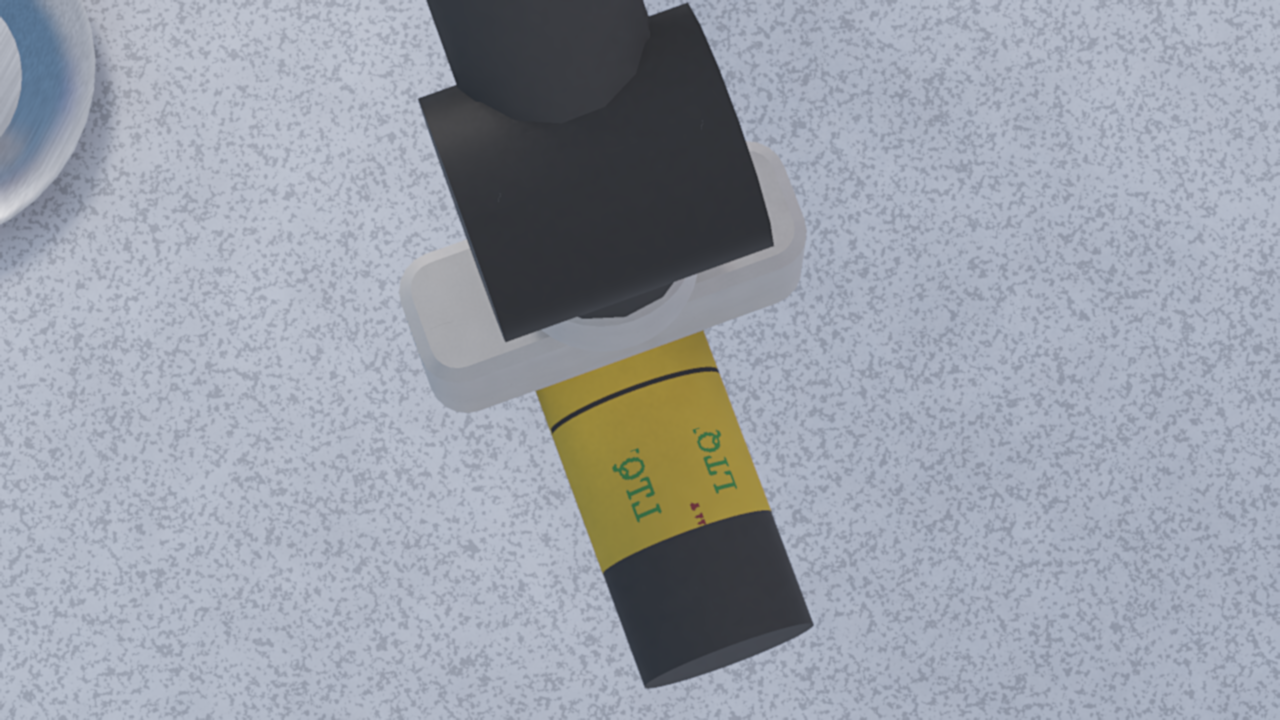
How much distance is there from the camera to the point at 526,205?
3.625ft

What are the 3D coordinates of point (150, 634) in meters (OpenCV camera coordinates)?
(-0.204, 0.114, 1.707)

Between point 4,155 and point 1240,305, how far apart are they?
1.722 feet

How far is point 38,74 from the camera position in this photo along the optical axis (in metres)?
1.737

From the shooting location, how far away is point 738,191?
111.3 cm

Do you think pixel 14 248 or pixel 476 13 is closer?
pixel 476 13

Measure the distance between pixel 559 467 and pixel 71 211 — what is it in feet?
0.769

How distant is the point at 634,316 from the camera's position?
3.963 feet

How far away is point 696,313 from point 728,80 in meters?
0.474

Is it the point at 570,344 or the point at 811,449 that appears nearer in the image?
the point at 570,344

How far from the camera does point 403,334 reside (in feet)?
5.661

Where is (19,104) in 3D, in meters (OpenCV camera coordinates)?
(-0.263, -0.108, 1.738)

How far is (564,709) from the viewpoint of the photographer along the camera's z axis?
1.700m

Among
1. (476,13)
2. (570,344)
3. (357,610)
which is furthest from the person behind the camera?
(357,610)

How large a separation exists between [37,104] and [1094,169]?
44.8 cm

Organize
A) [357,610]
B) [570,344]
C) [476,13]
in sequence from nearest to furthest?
[476,13] < [570,344] < [357,610]

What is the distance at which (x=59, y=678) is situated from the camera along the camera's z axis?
170.4 centimetres

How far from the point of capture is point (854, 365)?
172.1cm

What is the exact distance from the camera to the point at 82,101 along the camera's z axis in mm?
1724

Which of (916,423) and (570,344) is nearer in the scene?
(570,344)

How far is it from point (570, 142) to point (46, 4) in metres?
0.677

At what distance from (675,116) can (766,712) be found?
2.064 feet

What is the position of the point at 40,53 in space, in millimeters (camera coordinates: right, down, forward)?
(-254, -130, 1737)
